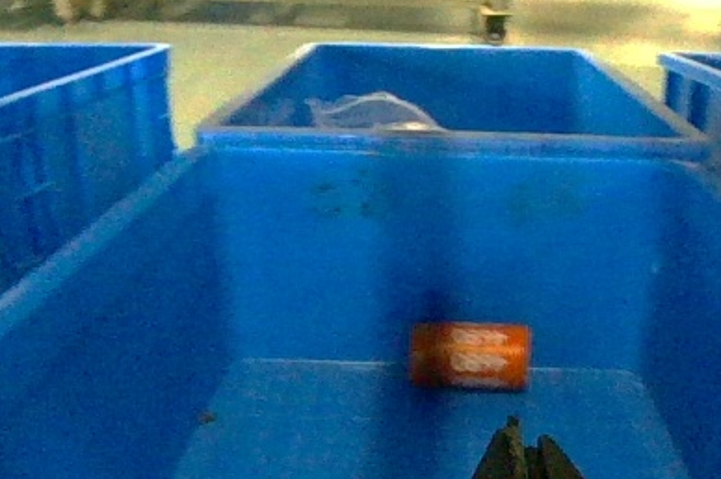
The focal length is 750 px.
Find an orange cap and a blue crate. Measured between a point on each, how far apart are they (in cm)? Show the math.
Orange cap: pixel (472, 357), depth ≈ 48.0 cm
Blue crate: pixel (43, 377), depth ≈ 27.9 cm
Difference across the image ≈ 17.3 cm
Depth difference = 48.0 - 27.9 = 20.1 cm
Total distance = sqrt(difference across the image^2 + depth difference^2) = sqrt(17.3^2 + 20.1^2) = 26.5 cm
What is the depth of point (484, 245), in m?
0.494
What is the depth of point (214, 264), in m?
0.482
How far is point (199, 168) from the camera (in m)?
0.450
